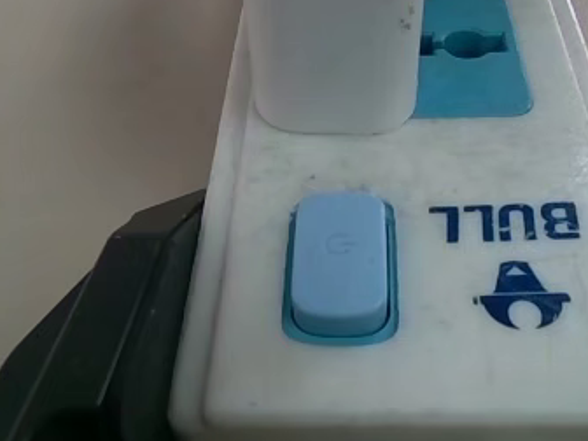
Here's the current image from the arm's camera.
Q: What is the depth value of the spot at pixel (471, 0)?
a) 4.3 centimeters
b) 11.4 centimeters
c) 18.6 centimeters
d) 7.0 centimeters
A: b
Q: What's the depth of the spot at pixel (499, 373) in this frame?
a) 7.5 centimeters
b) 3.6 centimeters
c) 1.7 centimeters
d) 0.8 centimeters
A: a
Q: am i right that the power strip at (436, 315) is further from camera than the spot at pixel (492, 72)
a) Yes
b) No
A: b
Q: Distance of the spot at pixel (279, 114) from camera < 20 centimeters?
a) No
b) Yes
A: b
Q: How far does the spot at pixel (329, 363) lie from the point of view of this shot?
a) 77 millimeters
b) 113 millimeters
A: a
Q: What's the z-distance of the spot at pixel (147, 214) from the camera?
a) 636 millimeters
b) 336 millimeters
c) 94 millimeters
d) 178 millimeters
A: c
